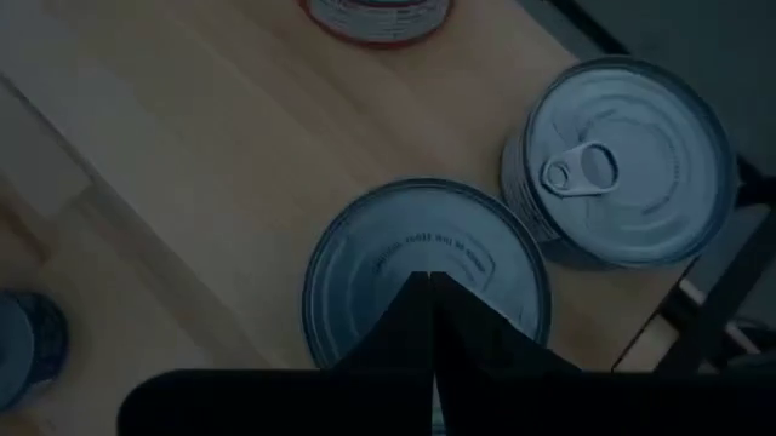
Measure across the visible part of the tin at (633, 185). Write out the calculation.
Physical size ≈ 8.3 cm
Opposite edges: (540, 100), (701, 248)
Size in pixels = √((701 - 540)² + (248 - 100)²) = 219 px
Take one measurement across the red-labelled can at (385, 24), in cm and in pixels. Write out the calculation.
Physical size ≈ 5.6 cm
Opposite edges: (319, 24), (441, 24)
Size in pixels = 441 - 319 = 122 px
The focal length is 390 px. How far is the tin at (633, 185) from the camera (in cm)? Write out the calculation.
Depth = focal length · physical size / size in pixels = 390 · 8.3 / 219 = 14.8 cm
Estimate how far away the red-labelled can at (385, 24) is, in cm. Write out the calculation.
Depth = focal length · physical size / size in pixels = 390 · 5.6 / 122 = 17.9 cm
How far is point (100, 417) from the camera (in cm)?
27.2
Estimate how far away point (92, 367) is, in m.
0.277
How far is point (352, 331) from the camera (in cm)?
12.0
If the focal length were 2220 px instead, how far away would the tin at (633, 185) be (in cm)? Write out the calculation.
Depth = focal length · physical size / size in pixels = 2220 · 8.3 / 219 = 84.1 cm
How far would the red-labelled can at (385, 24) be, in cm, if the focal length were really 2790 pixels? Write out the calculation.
Depth = focal length · physical size / size in pixels = 2790 · 5.6 / 122 = 128.1 cm
